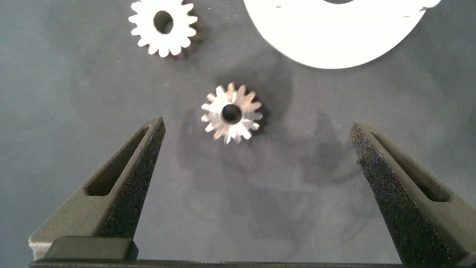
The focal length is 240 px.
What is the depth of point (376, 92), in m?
0.191
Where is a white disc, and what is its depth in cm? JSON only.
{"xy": [331, 36], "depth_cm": 17.2}
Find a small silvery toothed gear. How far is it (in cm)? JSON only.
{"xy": [230, 108], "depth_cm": 17.4}
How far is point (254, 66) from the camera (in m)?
0.185
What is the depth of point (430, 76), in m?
0.188
